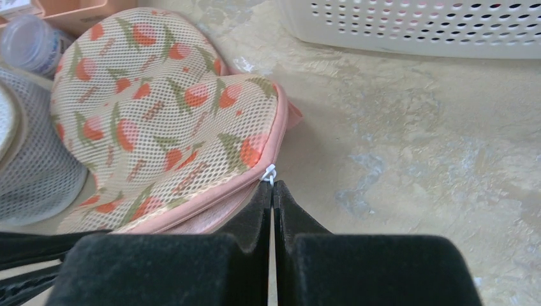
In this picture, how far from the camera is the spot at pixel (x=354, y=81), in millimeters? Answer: 258
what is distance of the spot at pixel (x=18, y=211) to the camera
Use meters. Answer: 0.269
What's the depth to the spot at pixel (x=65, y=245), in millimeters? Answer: 122
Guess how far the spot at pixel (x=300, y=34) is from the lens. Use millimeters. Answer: 252
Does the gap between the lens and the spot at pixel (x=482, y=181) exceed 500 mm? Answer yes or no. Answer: No.
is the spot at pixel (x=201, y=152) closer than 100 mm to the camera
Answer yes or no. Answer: No.
